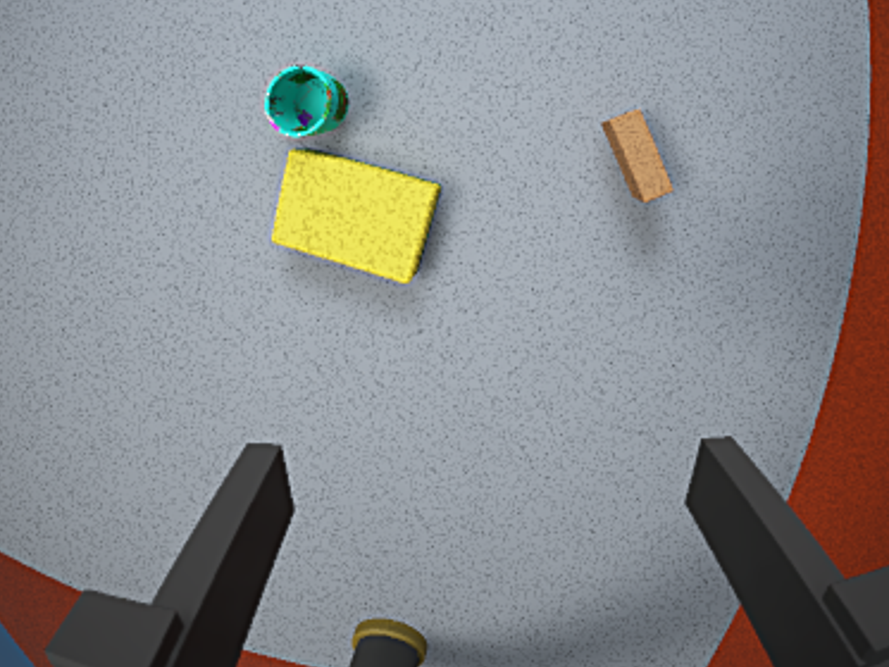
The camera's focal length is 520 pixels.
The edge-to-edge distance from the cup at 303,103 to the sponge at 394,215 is 0.4 inches.
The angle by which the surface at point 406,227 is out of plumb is 89°.
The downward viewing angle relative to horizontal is 67°.
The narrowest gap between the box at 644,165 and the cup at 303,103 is 6.8 inches.
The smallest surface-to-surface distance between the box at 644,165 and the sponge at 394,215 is 4.7 inches.
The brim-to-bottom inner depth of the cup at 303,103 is 1.5 inches.
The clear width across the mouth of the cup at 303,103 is 1.7 inches.
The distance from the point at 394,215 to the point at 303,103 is 4.4 inches.
